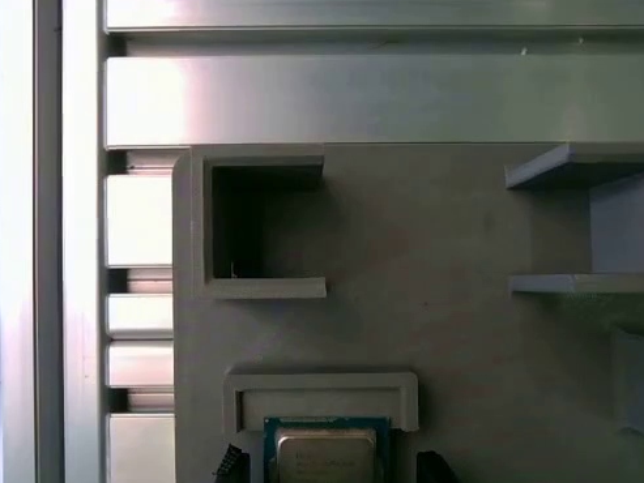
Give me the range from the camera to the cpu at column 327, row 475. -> Its depth is about 15 centimetres.
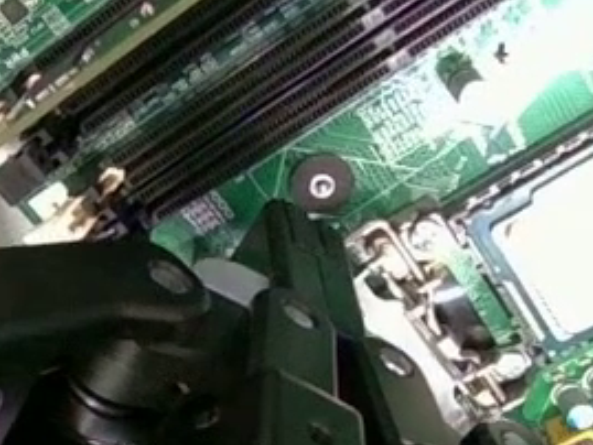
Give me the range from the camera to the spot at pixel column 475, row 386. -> Its depth is about 18 centimetres.
